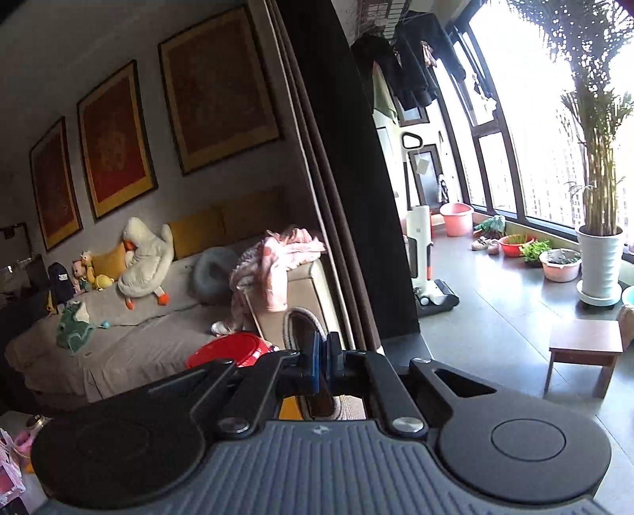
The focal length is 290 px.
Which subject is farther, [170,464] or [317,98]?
[317,98]

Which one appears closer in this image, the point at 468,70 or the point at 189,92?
the point at 189,92

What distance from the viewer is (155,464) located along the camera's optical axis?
0.04 metres

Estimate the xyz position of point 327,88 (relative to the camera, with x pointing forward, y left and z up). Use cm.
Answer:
(121.5, -3.2, 85.7)

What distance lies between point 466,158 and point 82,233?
14.329 feet

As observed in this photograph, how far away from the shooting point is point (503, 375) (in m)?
1.07

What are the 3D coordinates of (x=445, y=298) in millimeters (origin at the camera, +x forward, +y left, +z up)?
(1736, -786, -183)

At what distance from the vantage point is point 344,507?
35 millimetres

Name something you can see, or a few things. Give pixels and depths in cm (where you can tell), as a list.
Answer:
- sleeve cuff (276, 301): 90.2 cm
- small wooden stool (586, 348)

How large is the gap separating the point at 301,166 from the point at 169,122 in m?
1.26

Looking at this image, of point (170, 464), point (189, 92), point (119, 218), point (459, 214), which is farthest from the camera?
point (459, 214)

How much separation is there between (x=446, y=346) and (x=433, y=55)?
99.62 inches

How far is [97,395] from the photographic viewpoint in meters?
1.16

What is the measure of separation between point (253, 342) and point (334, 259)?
1.571 feet

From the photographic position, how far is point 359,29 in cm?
227.7

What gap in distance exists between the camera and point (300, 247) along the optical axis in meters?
1.03

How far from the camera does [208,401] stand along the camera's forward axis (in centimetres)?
6.7

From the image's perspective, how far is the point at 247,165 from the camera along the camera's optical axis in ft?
5.49
